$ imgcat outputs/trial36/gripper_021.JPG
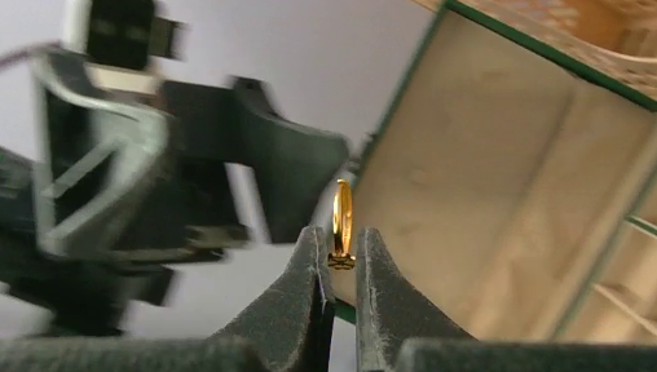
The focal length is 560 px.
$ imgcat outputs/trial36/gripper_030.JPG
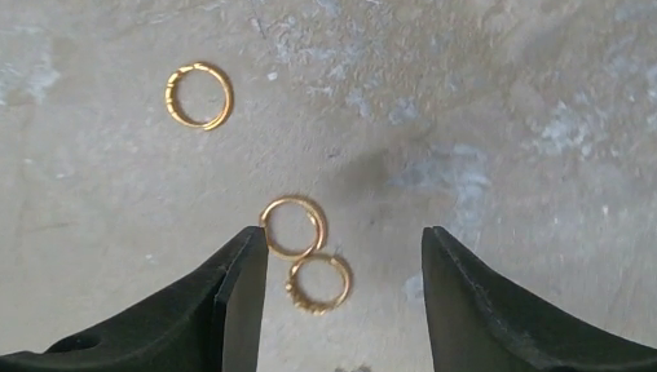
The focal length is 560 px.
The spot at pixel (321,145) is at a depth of 18.0 cm.
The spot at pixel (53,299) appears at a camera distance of 20.9 cm.
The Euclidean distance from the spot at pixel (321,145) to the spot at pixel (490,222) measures 5.9 cm.
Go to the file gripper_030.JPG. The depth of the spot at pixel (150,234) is 19.6 cm.
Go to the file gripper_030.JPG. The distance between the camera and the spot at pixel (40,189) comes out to 19.8 cm.
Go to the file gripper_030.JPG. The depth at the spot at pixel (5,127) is 19.4 cm.
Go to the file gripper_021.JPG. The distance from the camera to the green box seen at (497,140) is 37.7 cm.
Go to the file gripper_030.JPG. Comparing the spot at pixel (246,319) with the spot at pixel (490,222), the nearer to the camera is the spot at pixel (246,319).
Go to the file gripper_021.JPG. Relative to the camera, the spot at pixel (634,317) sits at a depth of 32.6 cm.
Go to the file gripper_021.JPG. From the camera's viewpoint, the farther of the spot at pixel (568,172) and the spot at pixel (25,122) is the spot at pixel (25,122).
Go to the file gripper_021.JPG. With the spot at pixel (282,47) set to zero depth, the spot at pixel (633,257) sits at -33.1 cm.
